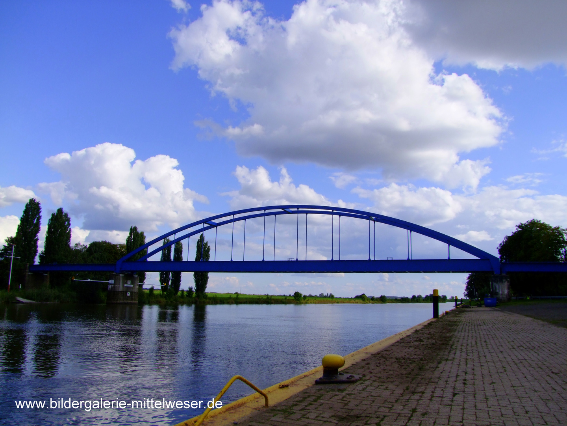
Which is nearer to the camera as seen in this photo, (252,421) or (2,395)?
(252,421)

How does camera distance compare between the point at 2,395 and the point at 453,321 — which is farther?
the point at 453,321

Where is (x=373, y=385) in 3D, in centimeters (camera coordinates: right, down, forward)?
(143, 274, 671)

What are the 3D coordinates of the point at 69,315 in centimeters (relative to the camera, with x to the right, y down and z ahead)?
(-1687, 804, 3316)

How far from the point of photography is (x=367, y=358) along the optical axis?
9.77m

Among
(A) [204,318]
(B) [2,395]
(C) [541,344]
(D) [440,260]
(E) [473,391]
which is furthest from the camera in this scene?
(D) [440,260]

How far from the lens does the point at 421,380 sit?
7055 millimetres

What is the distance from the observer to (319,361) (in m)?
13.0

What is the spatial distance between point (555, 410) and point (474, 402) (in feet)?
2.99

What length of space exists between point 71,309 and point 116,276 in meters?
19.3

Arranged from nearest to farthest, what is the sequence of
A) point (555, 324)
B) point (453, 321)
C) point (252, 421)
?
point (252, 421), point (555, 324), point (453, 321)

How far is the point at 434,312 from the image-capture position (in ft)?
101

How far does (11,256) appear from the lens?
186 ft

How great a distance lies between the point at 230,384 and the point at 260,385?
4540 millimetres

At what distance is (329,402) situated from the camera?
5.66 meters

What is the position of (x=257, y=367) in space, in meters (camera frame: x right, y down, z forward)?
(-0.75, 4.42, 12.12)

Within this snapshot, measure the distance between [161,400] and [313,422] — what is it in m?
4.74

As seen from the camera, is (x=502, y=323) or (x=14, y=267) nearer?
(x=502, y=323)

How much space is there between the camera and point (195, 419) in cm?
504

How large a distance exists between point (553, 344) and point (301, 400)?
364 inches

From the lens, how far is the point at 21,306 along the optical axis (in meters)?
42.1

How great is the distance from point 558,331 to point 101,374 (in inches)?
597

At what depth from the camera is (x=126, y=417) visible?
24.2 feet
